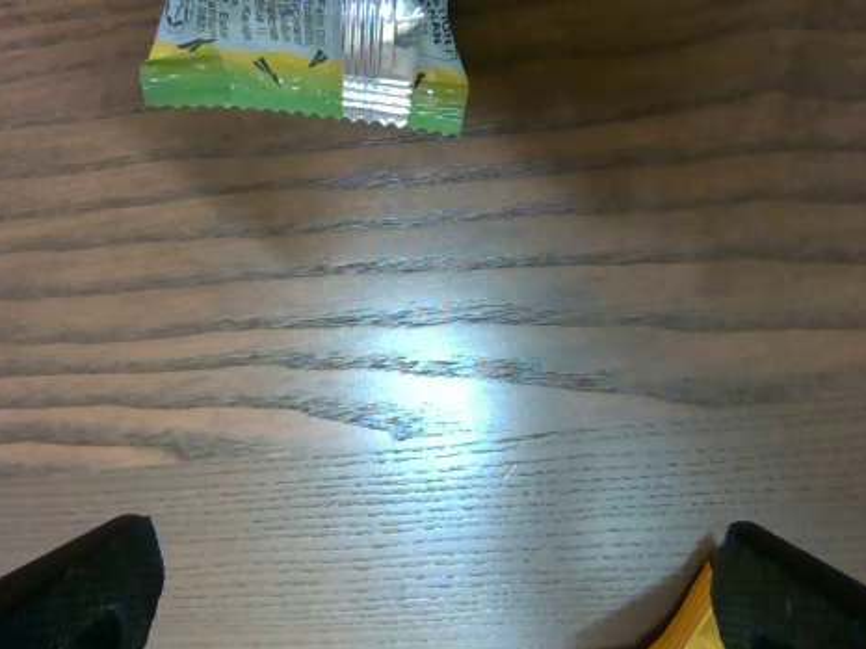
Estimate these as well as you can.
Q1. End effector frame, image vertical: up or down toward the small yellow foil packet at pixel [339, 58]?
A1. up

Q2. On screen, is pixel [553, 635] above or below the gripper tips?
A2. below

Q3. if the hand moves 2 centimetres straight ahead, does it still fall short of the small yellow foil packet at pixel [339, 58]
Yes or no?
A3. yes

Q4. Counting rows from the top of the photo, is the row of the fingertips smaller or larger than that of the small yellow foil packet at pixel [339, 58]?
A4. larger

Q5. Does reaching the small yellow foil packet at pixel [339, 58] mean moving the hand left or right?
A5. left

